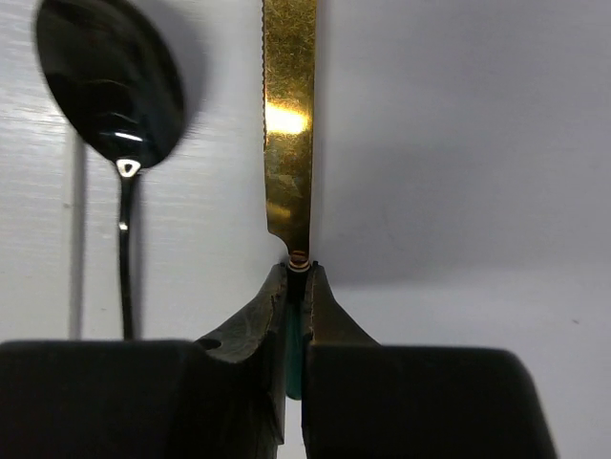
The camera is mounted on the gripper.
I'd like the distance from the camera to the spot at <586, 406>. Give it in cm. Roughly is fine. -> 22 centimeters.
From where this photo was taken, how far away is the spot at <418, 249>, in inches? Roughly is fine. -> 6 inches.
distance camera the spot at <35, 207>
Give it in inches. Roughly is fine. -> 5 inches.
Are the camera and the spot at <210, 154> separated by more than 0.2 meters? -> No.
